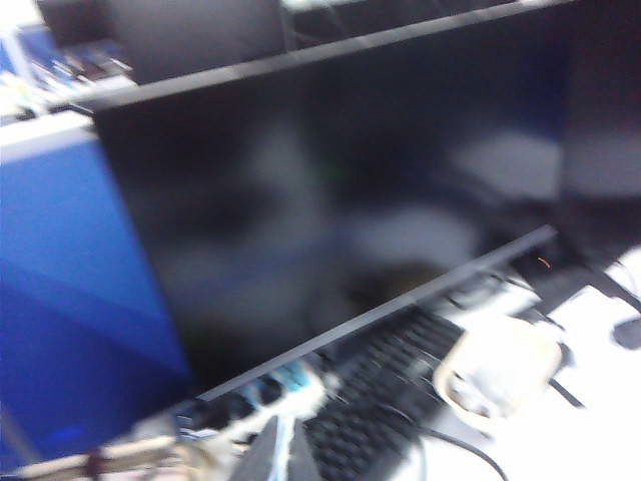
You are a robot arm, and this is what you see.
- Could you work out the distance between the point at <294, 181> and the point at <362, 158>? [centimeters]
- A string stretched from the point at <294, 181> to the point at <362, 158> would measure 8.8 centimetres.
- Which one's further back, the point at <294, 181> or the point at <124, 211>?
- Between the point at <124, 211> and the point at <294, 181>, the one that lies farther from the camera is the point at <294, 181>.
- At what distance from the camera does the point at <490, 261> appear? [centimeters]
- From the lens, the point at <490, 261> is about 72.7 centimetres away.
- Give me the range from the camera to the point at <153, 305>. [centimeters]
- The distance between the lens and the point at <153, 305> is 64.6 centimetres.
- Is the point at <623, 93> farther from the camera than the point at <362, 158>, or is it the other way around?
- Out of the point at <623, 93> and the point at <362, 158>, the one further from the camera is the point at <623, 93>.
